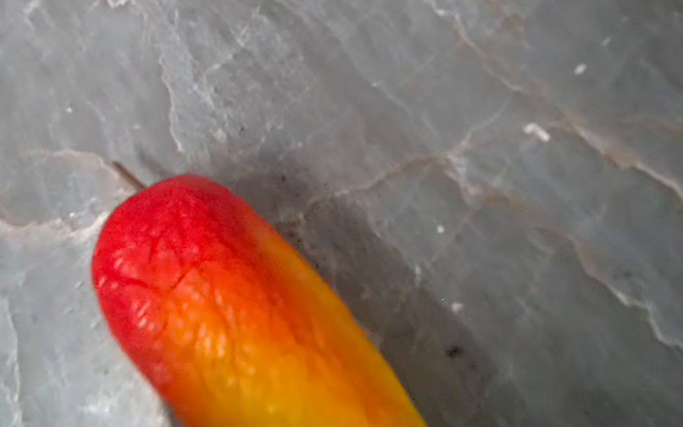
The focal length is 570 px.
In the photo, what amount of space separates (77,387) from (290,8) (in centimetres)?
9.8

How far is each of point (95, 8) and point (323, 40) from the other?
2.40 inches

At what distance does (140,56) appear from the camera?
134mm

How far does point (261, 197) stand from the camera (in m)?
0.13

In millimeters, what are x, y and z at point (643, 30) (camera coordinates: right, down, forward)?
(59, -35, 119)

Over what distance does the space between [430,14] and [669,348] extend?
7.5 centimetres

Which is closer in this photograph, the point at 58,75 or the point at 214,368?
the point at 214,368

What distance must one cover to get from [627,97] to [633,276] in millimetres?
33

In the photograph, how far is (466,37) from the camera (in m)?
0.12

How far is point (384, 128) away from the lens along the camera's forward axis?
4.95 inches

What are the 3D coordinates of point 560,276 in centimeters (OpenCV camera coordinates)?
(4.2, 1.1, 12.1)

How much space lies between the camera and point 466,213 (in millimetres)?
124

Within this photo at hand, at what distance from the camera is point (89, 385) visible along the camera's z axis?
0.14 m

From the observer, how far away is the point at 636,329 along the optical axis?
120 mm

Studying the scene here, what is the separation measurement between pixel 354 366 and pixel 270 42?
7.0 centimetres

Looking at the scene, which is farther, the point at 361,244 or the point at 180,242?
the point at 361,244

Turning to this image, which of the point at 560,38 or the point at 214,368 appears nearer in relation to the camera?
the point at 214,368

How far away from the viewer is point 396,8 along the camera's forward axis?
125 millimetres

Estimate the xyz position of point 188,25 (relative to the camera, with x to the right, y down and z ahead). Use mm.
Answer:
(-38, -43, 132)

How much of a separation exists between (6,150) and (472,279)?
0.388 ft

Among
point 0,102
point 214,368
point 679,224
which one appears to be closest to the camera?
point 214,368

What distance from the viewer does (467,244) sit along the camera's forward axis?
12.4 centimetres

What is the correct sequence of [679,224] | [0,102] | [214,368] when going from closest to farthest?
[214,368] < [679,224] < [0,102]
